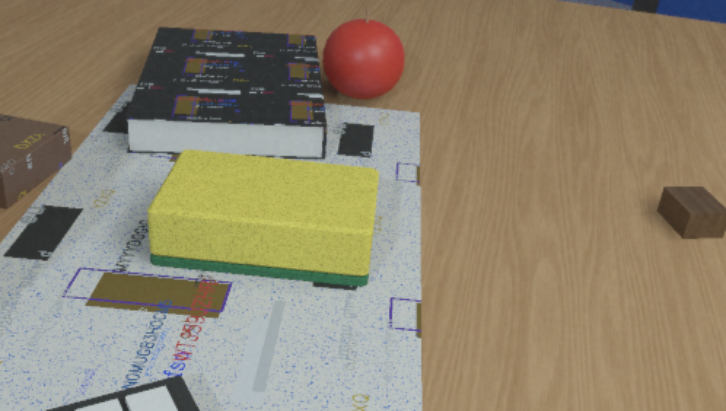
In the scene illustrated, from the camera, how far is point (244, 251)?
1.428 feet

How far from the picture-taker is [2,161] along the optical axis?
48.3 cm

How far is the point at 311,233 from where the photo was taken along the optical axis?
0.428 m

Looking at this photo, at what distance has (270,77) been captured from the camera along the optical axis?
62.8cm

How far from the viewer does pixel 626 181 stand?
1.909 ft

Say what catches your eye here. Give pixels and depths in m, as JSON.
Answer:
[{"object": "block", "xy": [693, 212], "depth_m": 0.511}, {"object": "book", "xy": [229, 95], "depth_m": 0.592}]

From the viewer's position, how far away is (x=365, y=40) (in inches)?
25.03
